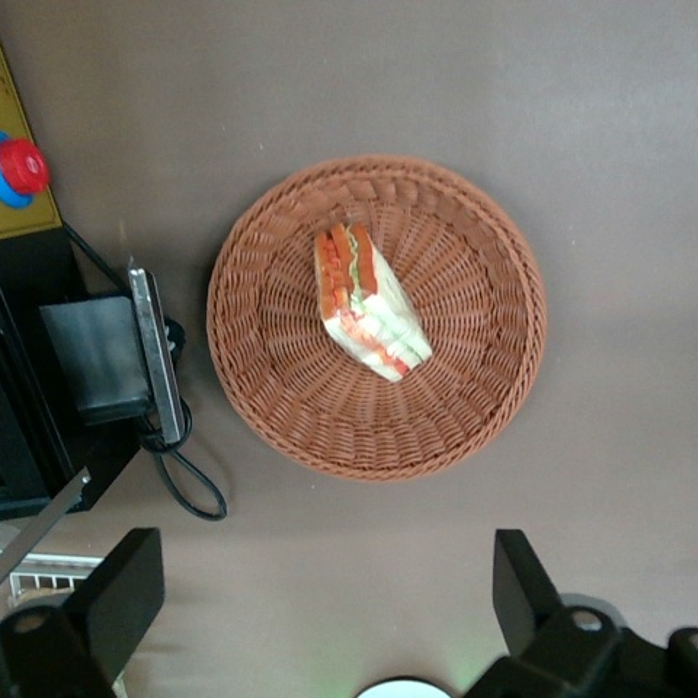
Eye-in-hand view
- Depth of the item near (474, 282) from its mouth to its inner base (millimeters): 44 millimeters
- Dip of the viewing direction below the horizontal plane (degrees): 71 degrees
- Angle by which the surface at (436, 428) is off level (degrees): 46 degrees
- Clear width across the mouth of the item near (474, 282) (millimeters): 265 millimeters
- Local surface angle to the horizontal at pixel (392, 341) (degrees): 40 degrees
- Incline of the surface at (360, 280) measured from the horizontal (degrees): 64 degrees
